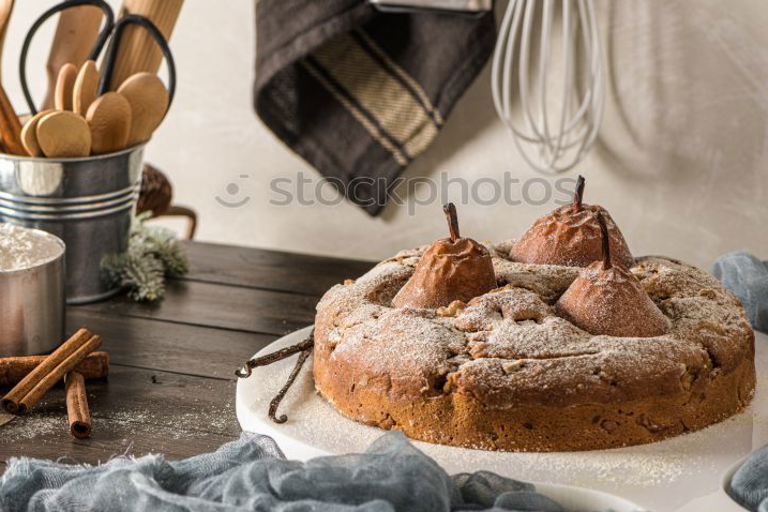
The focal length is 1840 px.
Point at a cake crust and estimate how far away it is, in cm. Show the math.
Pixel: (532, 361)
Opposite edges: (314, 355), (751, 364)
Apparent size = √((751 − 314)² + (364 − 355)²) = 437 px
Physical size ≈ 23.8 cm
Distance from the camera = focal length × physical size ÷ apparent size = 1840 × 23.8 ÷ 437 = 100.2 cm
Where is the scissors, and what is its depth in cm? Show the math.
Pixel: (101, 42)
Opposite edges: (20, 46), (167, 42)
Apparent size = √((167 − 20)² + (46 − 42)²) = 147 px
Physical size ≈ 10.1 cm
Distance from the camera = focal length × physical size ÷ apparent size = 1840 × 10.1 ÷ 147 = 126.4 cm
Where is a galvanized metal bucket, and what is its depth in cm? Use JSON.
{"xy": [71, 207], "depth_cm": 123.2}
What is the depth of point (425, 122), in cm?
146.8
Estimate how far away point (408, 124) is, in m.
1.476
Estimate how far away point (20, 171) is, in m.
1.223
